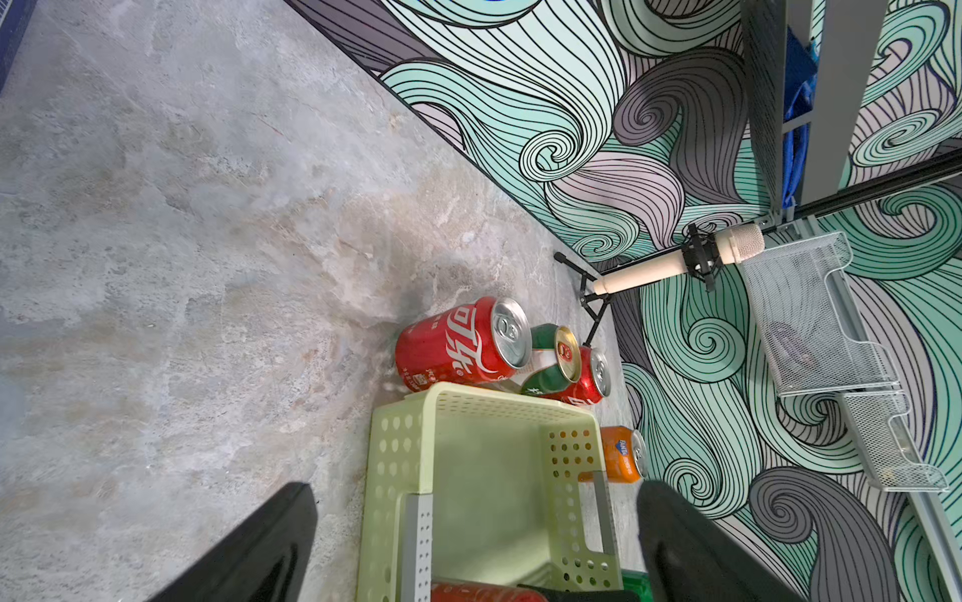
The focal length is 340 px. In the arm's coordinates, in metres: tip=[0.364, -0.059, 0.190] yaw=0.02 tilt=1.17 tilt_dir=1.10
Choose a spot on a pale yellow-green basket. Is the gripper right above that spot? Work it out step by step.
Pale yellow-green basket: at (496, 450)
Where the gripper would land: (250, 495)
Error right in the image ≈ 0.240 m
Error up in the image ≈ 0.041 m
Image right, in the arm's axes = (cos(yaw), sin(yaw)) = (cos(0.02), sin(0.02)) = (1.000, 0.020)
Image up, in the arm's axes = (-sin(yaw), cos(yaw)) = (-0.020, 1.000)
Move = error right × image right + error up × image up = 0.240 × (1.000, 0.020) + 0.041 × (-0.020, 1.000) = (0.239, 0.046) m
Goal = tip + move = (0.364, -0.059) + (0.239, 0.046) = (0.603, -0.013) m
Length of the move = √(0.239² + 0.046²) = 0.243 m
Lined up (within 0.02 m)? 0.243 ≥ 0.02, so no
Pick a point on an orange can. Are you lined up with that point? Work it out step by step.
Orange can: at (623, 444)
Where the gripper would land: (250, 495)
Error right in the image ≈ 0.371 m
Error up in the image ≈ 0.050 m
Image right, in the arm's axes = (cos(yaw), sin(yaw)) = (cos(0.02), sin(0.02)) = (1.000, 0.020)
Image up, in the arm's axes = (-sin(yaw), cos(yaw)) = (-0.020, 1.000)
Move = error right × image right + error up × image up = 0.371 × (1.000, 0.020) + 0.050 × (-0.020, 1.000) = (0.370, 0.057) m
Goal = tip + move = (0.364, -0.059) + (0.370, 0.057) = (0.734, -0.002) m
Length of the move = √(0.370² + 0.057²) = 0.374 m
Lined up (within 0.02 m)? 0.374 ≥ 0.02, so no
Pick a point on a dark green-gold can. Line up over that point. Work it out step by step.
Dark green-gold can: at (552, 368)
Where the gripper would land: (250, 495)
Error right in the image ≈ 0.200 m
Error up in the image ≈ 0.099 m
Image right, in the arm's axes = (cos(yaw), sin(yaw)) = (cos(0.02), sin(0.02)) = (1.000, 0.020)
Image up, in the arm's axes = (-sin(yaw), cos(yaw)) = (-0.020, 1.000)
Move = error right × image right + error up × image up = 0.200 × (1.000, 0.020) + 0.099 × (-0.020, 1.000) = (0.198, 0.103) m
Goal = tip + move = (0.364, -0.059) + (0.198, 0.103) = (0.562, 0.044) m
Length of the move = √(0.198² + 0.103²) = 0.223 m
Lined up to begin with (within 0.02 m)? 0.223 ≥ 0.02, so no
